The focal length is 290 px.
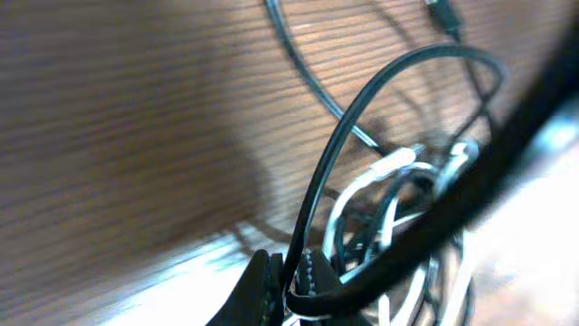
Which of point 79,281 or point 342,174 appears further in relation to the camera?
point 342,174

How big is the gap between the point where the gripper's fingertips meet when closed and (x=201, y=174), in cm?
4.4

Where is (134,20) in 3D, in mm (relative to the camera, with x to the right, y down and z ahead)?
(-49, -44, 90)

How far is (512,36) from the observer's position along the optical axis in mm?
174

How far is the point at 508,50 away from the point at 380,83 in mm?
103

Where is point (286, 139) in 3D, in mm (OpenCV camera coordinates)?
(-2, -9, 117)

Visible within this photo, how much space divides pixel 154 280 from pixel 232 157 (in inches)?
1.99

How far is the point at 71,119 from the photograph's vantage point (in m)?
0.09

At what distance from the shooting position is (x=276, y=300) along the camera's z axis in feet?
0.27

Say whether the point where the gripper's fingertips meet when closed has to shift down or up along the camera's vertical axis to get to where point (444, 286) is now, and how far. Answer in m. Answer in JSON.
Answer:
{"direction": "down", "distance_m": 0.036}

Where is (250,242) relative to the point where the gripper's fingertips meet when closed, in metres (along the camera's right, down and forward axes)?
(-0.015, -0.003, 0.020)

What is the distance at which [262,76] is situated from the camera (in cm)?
11.0

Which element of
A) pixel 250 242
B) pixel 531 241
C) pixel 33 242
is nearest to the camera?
pixel 33 242

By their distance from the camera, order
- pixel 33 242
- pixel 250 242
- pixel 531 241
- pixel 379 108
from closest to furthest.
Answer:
pixel 33 242 → pixel 250 242 → pixel 379 108 → pixel 531 241

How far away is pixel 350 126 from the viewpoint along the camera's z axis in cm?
13.0

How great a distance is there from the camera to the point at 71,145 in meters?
0.09

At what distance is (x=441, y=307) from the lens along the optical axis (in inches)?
6.43

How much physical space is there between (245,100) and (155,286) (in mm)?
73

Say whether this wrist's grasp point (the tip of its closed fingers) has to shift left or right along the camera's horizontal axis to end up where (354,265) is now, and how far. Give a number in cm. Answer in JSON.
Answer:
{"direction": "right", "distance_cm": 2.8}

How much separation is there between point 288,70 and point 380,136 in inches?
2.15

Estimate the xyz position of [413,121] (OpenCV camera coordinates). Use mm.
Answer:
(61, -21, 146)

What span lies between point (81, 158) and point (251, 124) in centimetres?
5.5

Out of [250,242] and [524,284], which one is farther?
[524,284]

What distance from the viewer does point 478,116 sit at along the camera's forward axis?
16.7 centimetres

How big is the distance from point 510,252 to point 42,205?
0.26 meters

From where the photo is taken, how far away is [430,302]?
0.519 feet
